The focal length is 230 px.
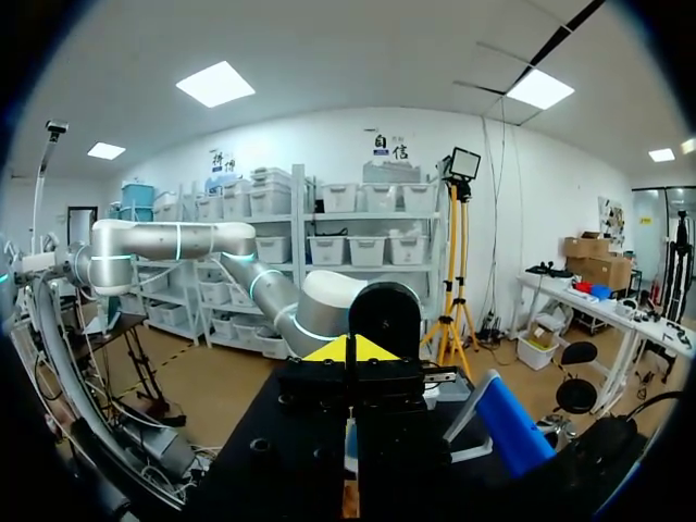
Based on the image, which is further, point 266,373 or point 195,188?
point 195,188

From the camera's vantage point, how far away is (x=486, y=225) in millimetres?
2221

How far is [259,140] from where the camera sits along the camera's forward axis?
2.311 metres

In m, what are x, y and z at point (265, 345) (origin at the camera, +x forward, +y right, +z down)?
(1.822, -0.771, 0.807)

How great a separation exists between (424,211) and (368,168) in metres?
0.852

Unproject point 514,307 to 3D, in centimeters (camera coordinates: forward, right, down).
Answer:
(210.6, 186.1, 60.7)

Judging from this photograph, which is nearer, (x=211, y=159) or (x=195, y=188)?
(x=195, y=188)

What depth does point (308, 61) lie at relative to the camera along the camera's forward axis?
53.26 inches

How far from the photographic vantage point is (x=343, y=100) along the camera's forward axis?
2.051m

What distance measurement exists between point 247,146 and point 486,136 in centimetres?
285.0

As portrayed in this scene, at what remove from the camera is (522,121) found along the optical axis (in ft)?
6.298

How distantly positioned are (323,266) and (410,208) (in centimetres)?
84.1

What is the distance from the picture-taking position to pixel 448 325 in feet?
5.420

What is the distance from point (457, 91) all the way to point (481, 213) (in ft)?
4.388

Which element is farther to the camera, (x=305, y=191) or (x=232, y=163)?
(x=232, y=163)

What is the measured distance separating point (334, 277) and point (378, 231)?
1.820 m

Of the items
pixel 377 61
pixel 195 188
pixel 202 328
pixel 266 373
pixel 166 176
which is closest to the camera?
pixel 377 61

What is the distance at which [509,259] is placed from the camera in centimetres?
225.8

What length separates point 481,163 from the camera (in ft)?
7.068

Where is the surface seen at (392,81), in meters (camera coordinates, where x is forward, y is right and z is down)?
(1.662, 0.363, -1.607)

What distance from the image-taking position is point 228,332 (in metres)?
2.066

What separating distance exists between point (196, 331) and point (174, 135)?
2613 millimetres

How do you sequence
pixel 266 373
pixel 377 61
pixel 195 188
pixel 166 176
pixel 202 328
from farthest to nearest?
pixel 166 176, pixel 202 328, pixel 195 188, pixel 266 373, pixel 377 61
